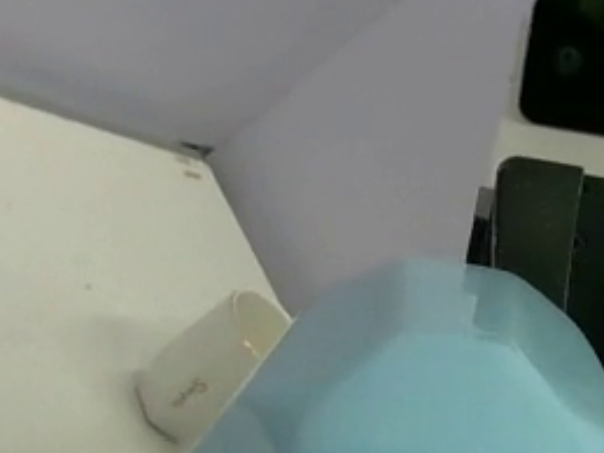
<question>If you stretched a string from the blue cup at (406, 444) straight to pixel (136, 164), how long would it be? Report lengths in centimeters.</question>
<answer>About 84.6 centimeters.</answer>
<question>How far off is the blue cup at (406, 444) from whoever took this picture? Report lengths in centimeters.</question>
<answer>About 10.2 centimeters.</answer>
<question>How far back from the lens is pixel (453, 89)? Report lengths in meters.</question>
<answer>About 0.986 meters.</answer>
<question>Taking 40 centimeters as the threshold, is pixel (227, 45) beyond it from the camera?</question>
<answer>Yep.</answer>
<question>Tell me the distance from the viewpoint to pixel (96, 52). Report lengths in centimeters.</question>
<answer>About 88.5 centimeters.</answer>
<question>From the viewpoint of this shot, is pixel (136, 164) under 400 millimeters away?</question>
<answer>Nope.</answer>
